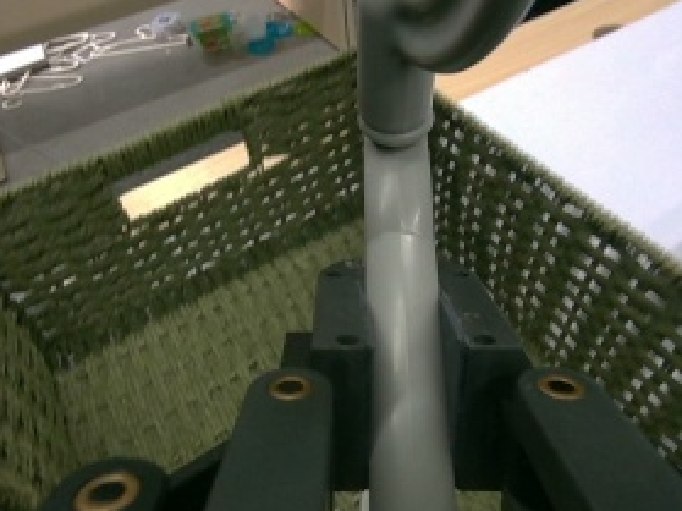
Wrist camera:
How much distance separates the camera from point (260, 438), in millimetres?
About 62 mm
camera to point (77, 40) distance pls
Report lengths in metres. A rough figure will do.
About 2.09 m
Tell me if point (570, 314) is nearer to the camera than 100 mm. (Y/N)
N
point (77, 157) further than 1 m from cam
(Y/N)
Y
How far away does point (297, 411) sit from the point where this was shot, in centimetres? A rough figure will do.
About 7 cm
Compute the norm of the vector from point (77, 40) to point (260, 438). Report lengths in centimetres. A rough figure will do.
About 244 cm
